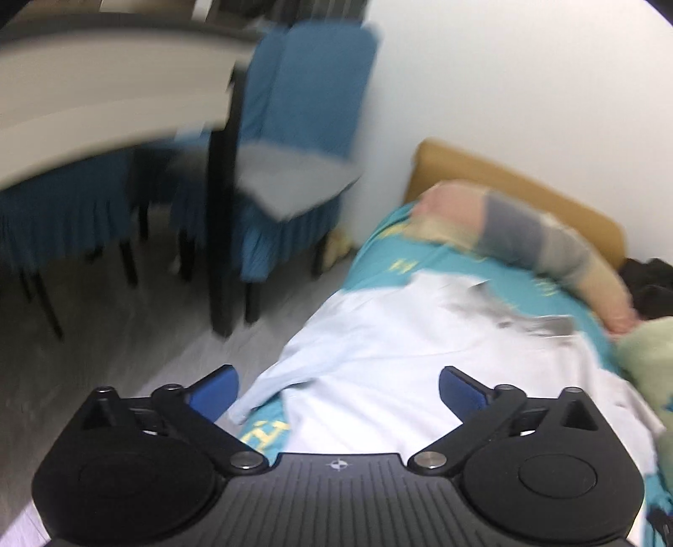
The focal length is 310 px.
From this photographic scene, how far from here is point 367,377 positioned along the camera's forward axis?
309mm

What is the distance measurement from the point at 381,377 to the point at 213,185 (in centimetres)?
52.1

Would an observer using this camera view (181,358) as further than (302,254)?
No

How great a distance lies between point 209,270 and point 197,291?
0.953 feet

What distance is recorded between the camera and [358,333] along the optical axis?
36.3cm

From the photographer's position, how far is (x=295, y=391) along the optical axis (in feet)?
0.96

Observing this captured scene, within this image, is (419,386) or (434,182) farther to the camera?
(434,182)

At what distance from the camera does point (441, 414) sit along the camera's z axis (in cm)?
28.0

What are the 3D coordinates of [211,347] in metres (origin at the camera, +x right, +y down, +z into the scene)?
(-0.354, 0.148, 0.816)

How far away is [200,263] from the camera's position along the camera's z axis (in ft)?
3.62

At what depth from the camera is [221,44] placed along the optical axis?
0.37 meters

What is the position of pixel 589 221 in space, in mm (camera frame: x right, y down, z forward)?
(832, -241, 783)

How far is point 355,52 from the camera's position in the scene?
757 mm

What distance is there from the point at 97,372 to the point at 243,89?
77.3 cm

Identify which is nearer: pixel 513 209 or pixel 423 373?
pixel 423 373

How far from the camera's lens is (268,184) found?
66.3 centimetres

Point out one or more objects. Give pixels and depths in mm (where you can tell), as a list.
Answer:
- striped pillow [530,235]: 610 mm
- white short-sleeved shirt [403,361]: 331 mm
- table [97,97]
- wooden headboard [522,185]: 830 mm
- teal sheet [378,261]: 552 mm

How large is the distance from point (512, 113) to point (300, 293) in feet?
3.21
